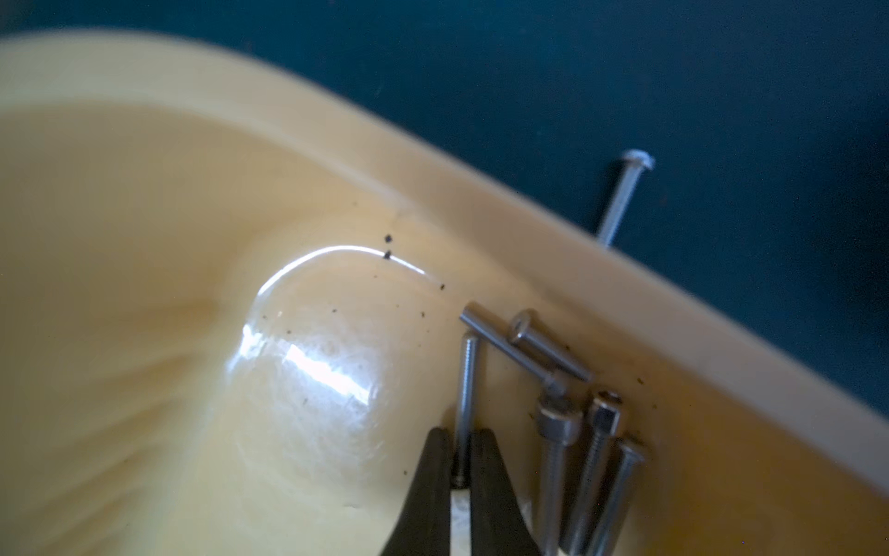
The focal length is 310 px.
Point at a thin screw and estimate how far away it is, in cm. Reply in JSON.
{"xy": [470, 338], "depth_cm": 9.1}
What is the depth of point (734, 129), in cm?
9.0
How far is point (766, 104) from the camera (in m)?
0.089
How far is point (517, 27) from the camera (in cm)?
8.9
